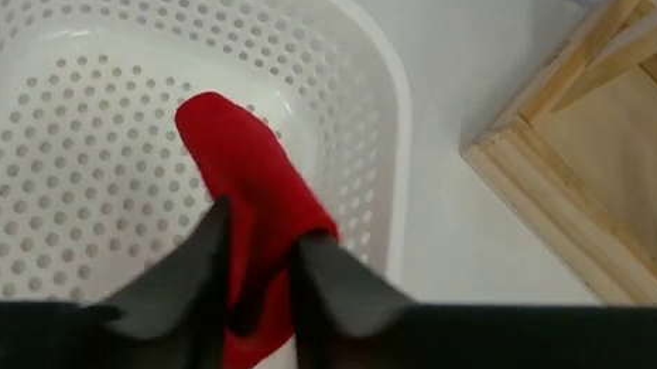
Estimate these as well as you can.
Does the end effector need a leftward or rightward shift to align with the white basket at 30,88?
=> Should be left.
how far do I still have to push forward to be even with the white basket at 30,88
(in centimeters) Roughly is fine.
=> 15 centimeters more.
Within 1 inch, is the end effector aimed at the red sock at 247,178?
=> Yes.
